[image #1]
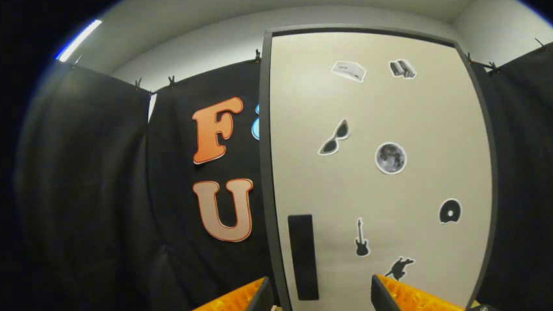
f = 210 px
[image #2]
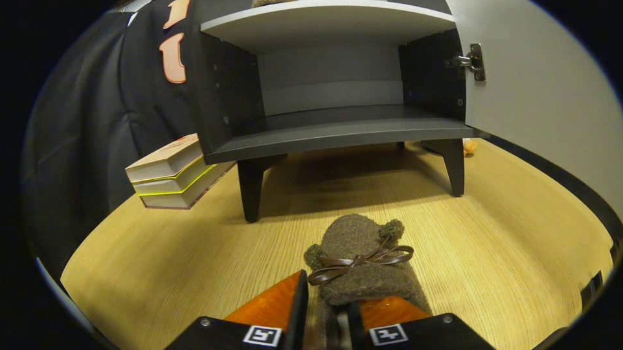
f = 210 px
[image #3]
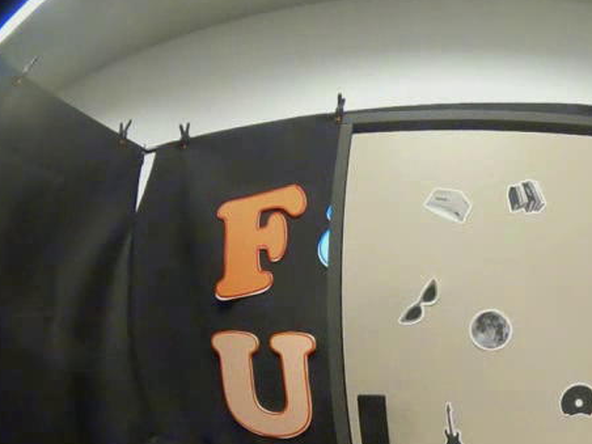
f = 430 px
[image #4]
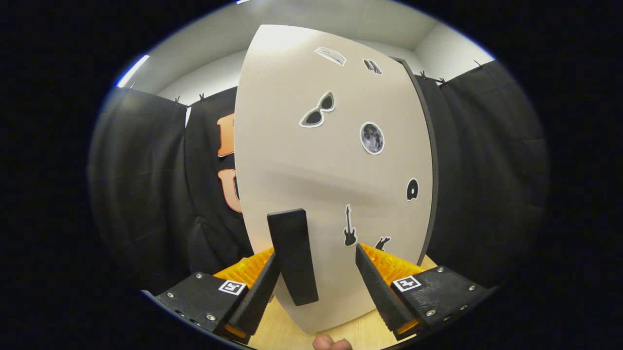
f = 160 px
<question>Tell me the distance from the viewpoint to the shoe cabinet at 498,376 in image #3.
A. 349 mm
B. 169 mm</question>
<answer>A.</answer>
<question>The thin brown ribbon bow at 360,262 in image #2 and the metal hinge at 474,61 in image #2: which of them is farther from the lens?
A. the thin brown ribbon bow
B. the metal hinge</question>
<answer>B.</answer>
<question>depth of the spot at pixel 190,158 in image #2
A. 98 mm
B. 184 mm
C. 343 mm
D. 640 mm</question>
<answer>C.</answer>
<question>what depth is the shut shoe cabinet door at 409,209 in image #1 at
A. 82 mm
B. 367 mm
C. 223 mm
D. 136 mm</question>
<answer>C.</answer>
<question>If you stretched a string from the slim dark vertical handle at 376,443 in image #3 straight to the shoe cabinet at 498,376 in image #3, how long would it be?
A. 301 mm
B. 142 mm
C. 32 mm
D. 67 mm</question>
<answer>B.</answer>
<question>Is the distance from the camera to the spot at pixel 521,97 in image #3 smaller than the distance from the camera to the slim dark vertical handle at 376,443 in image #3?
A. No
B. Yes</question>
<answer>A.</answer>
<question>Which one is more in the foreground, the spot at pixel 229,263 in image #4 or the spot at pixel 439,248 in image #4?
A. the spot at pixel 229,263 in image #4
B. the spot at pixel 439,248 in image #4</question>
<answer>B.</answer>
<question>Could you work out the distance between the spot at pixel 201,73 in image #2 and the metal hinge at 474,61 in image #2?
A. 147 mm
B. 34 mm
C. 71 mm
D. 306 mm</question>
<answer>D.</answer>
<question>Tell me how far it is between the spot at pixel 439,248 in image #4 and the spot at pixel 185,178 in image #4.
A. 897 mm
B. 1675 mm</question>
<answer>B.</answer>
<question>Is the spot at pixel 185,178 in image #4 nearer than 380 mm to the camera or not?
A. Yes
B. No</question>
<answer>B.</answer>
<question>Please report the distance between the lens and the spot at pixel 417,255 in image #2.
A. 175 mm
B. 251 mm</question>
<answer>A.</answer>
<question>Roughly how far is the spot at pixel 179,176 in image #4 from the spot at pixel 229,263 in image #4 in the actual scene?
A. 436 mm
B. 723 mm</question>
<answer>B.</answer>
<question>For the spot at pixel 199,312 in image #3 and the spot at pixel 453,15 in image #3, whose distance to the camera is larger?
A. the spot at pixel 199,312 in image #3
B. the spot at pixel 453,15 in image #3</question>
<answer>B.</answer>
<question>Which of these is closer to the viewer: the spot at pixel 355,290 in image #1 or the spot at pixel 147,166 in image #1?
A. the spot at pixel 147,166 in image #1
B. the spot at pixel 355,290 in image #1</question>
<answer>B.</answer>
